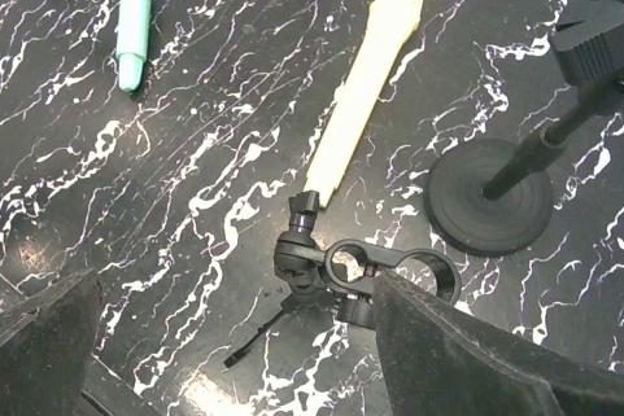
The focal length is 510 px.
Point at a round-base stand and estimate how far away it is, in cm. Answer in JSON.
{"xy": [481, 227], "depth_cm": 44.4}
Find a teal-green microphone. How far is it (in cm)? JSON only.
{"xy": [132, 11], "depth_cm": 54.1}
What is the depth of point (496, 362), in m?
0.081
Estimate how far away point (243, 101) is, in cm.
52.8
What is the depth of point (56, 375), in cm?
11.4
